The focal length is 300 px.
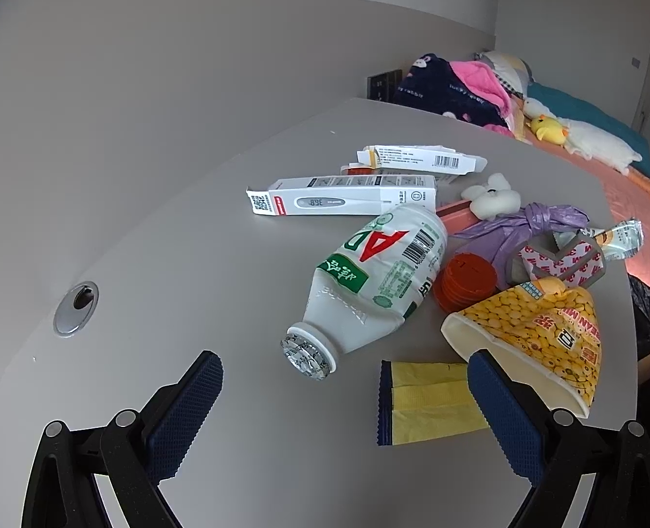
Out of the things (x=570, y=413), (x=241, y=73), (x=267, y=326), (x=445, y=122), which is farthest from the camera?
(x=445, y=122)

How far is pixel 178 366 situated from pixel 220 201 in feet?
0.605

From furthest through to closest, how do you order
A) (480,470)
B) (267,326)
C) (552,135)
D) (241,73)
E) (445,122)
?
(552,135) > (445,122) > (241,73) > (267,326) > (480,470)

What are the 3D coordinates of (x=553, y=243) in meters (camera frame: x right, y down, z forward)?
(0.223, -0.023, 0.233)

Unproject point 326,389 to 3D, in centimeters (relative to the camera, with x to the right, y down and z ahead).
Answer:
(0.0, 7.3, 16.4)

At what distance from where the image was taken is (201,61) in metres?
0.260

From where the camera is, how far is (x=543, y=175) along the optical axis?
32.6 centimetres

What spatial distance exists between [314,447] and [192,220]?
240mm

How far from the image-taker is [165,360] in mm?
180

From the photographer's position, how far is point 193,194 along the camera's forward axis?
0.318m

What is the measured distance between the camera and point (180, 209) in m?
0.300

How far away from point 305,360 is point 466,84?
0.683 metres

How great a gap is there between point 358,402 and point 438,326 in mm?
74

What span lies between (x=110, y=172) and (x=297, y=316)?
238mm

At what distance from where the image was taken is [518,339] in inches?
4.99

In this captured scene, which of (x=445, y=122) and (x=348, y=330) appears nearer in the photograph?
(x=348, y=330)

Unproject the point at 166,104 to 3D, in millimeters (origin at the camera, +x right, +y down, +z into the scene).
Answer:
(-171, -170, 255)

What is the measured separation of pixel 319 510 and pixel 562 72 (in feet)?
10.678

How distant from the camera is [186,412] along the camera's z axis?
0.257ft

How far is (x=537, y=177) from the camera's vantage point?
0.322 metres

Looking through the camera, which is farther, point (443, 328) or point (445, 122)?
point (445, 122)

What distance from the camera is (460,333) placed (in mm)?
147

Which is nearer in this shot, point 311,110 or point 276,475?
point 276,475
